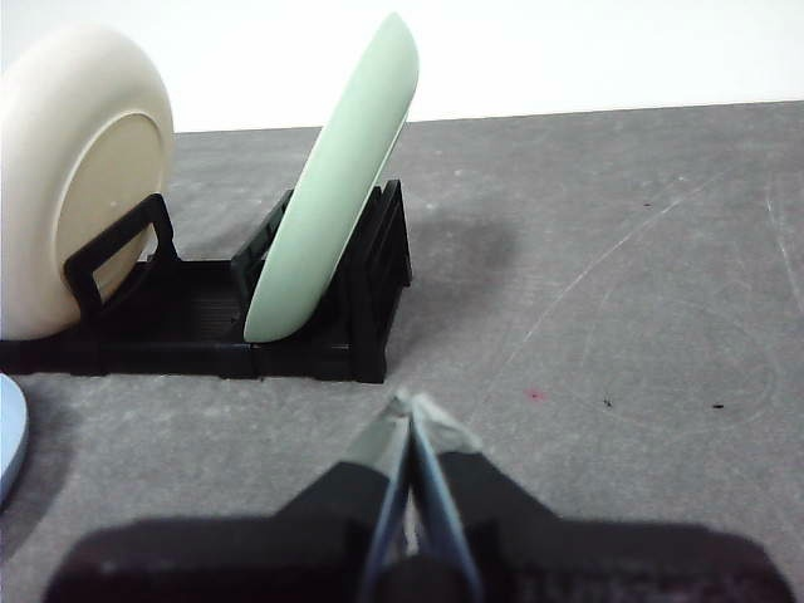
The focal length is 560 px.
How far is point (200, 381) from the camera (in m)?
0.34
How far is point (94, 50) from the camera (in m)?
0.29
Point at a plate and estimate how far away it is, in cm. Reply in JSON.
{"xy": [353, 147], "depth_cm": 24.4}
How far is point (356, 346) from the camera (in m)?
0.31
